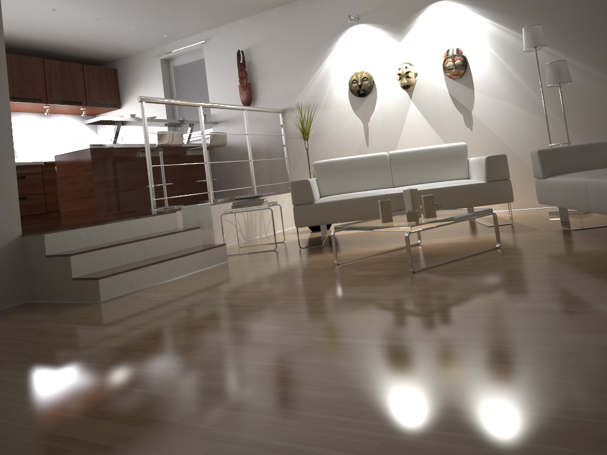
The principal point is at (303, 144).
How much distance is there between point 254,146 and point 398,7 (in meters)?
2.54

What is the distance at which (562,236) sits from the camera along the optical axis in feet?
11.1

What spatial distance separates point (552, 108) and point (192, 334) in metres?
4.21

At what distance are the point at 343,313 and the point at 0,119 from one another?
2.73m

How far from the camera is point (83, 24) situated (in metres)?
6.36

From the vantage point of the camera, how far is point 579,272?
7.73 feet

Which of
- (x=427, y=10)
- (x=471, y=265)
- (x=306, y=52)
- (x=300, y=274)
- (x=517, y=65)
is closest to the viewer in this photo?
(x=471, y=265)

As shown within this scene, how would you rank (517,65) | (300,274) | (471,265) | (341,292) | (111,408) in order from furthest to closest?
1. (517,65)
2. (300,274)
3. (471,265)
4. (341,292)
5. (111,408)

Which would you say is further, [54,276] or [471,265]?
[54,276]

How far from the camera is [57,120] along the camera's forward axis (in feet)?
25.8

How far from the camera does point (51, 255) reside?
336cm

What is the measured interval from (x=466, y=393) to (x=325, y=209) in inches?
118

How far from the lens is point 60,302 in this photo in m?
3.29

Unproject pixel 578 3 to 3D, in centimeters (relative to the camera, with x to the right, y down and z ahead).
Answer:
(260, -133, 490)

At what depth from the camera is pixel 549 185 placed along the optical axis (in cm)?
348

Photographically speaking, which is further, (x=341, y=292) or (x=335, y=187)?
(x=335, y=187)

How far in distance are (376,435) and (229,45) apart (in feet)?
20.8

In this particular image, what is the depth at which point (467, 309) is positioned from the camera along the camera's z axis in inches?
79.0

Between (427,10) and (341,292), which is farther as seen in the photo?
(427,10)

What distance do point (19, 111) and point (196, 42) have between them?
267cm

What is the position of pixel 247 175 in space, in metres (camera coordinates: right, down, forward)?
(-0.74, 0.41, 6.90)

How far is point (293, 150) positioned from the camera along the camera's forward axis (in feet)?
21.4

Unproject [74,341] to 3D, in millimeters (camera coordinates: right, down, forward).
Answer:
(-1008, 868, 2284)
